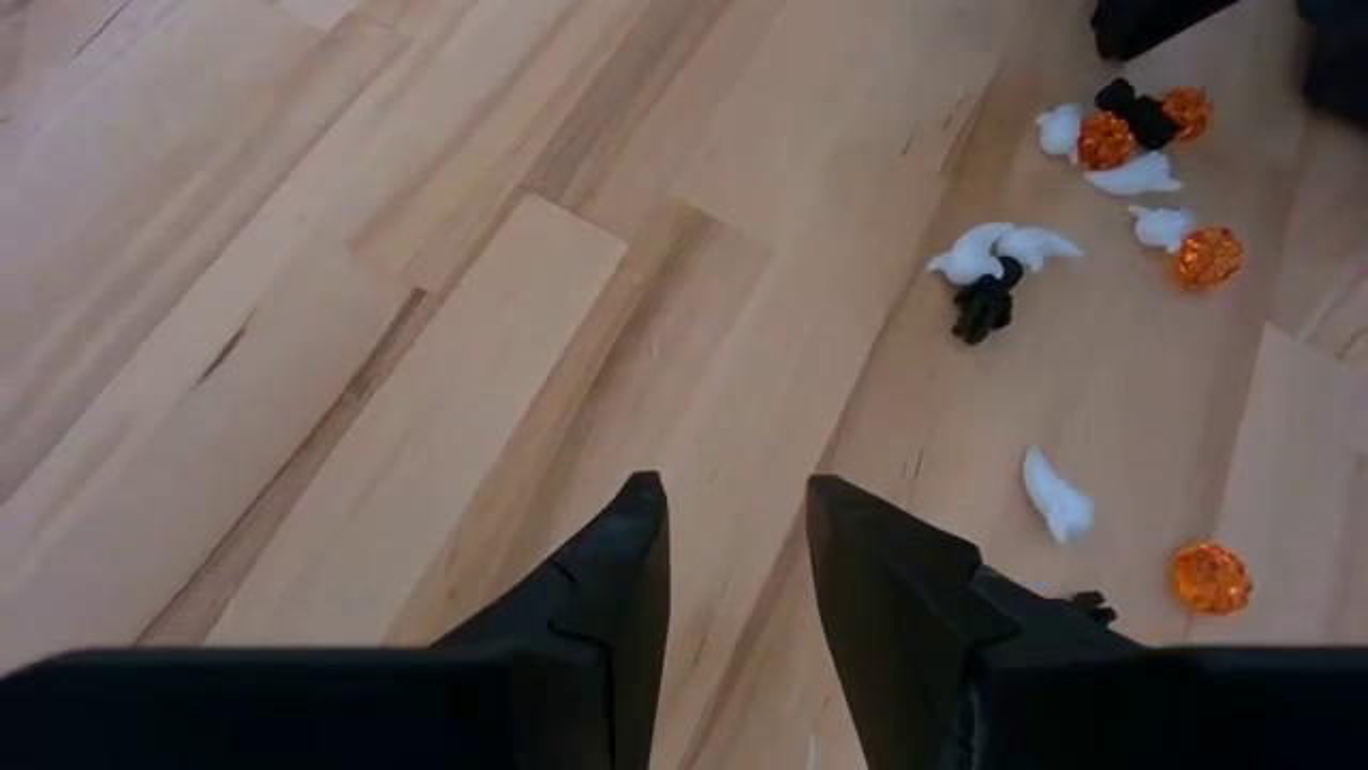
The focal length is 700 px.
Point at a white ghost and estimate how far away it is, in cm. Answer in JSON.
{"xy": [1061, 503], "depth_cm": 23.1}
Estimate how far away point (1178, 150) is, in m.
0.293
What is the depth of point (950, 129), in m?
0.280
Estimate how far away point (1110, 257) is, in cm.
27.2
